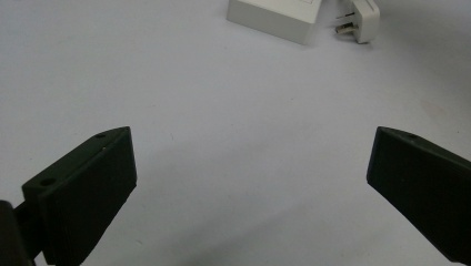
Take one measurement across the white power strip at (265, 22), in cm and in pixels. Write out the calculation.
Real size: about 7.5 cm
Edges: (236, 22), (313, 22)
Apparent size = 313 - 236 = 77 px
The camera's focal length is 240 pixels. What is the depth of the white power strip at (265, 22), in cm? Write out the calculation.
Distance = focal length * real size / apparent size = 240 * 7.5 / 77 = 23.4 cm
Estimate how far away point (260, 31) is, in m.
0.243
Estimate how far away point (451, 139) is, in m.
0.194
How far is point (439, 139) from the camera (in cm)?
19.2
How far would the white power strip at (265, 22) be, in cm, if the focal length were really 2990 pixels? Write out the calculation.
Distance = focal length * real size / apparent size = 2990 * 7.5 / 77 = 291.2 cm
